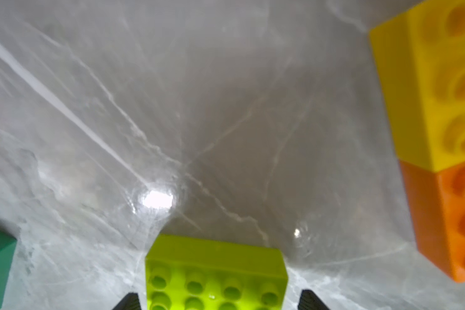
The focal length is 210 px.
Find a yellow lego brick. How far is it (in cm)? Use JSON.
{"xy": [212, 281], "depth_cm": 9.4}
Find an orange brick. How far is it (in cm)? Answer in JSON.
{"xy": [461, 200], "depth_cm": 7.2}
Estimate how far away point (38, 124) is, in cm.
9.8
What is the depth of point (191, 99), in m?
0.09
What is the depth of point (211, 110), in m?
0.09
